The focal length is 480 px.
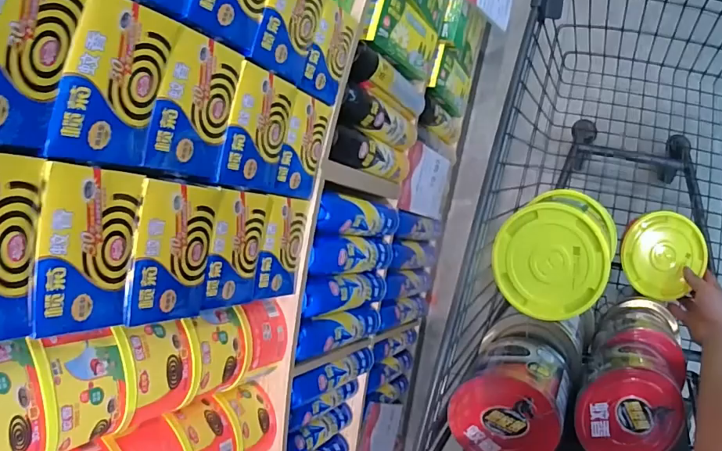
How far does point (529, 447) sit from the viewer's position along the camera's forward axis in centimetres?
48.1

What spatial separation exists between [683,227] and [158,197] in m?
0.692

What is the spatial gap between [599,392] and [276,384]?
17.81 inches

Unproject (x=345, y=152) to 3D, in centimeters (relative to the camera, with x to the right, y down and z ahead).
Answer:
(-2.6, -10.8, 70.9)

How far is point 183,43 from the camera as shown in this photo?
0.398m

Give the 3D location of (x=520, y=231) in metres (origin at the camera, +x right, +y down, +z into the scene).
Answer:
(0.182, 0.004, 0.531)

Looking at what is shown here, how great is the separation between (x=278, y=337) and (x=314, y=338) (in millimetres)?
76

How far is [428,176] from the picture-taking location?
1.011m

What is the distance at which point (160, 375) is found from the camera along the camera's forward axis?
45.1 cm

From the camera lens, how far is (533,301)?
53.2cm

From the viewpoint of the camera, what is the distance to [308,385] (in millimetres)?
722

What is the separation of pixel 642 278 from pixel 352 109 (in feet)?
1.662

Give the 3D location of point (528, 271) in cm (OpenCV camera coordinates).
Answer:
(19.2, 5.1, 52.9)

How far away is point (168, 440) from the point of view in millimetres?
501

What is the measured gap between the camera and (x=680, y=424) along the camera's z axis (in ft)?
1.402

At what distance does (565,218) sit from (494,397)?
22.1cm

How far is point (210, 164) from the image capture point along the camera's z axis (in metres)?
0.475

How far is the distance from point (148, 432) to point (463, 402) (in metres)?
0.381
